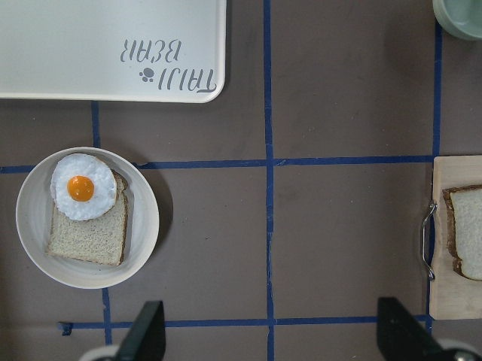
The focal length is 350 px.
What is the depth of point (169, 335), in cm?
52.6
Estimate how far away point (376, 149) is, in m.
0.496
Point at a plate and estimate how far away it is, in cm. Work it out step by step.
Position in the image: (34, 201)
Opposite edges: (16, 218), (158, 218)
Span in the image = 158 − 16 = 142 px
Real span ≈ 19.6 cm
Depth = focal length × real span ÷ span in the image = 350 × 19.6 ÷ 142 = 48.3 cm
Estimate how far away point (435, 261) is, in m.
0.505
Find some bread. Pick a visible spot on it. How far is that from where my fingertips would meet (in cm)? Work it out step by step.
Where the fingertips would meet: at (268, 306), depth ≈ 16.0 cm
Bread: at (464, 199), depth ≈ 47.7 cm
Ahead = object depth − fingertip depth = 47.7 − 16.0 = 31.7 cm
Right of the fingertips ≈ 29.1 cm
Down from the fingertips ≈ -3.1 cm
Total distance = √(ahead² + right² + down²) = √(31.7² + 29.1² + (-3.1)²) = 43.1 cm
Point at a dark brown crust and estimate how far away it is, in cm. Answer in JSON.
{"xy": [450, 213], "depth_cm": 48.2}
